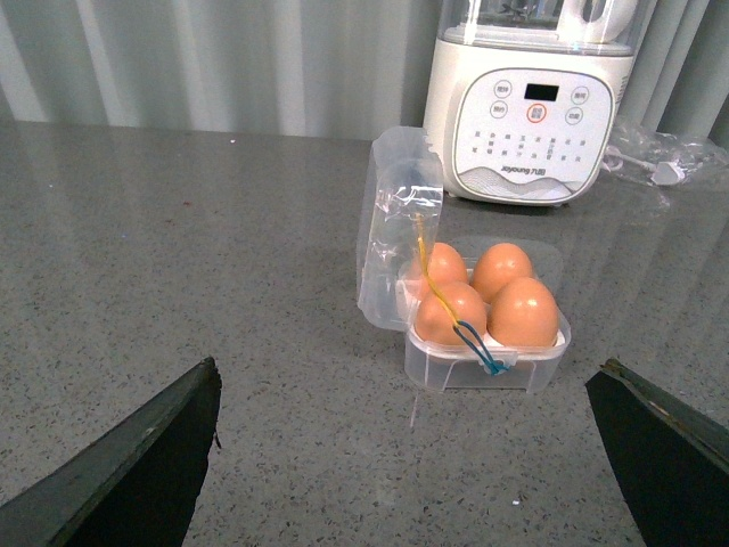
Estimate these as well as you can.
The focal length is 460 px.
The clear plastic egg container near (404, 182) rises 13.8 cm from the table.
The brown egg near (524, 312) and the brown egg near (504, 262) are 5.2 cm apart.
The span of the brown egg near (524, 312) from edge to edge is 3.9 cm.
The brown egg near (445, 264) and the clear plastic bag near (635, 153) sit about 51.8 cm from each other.
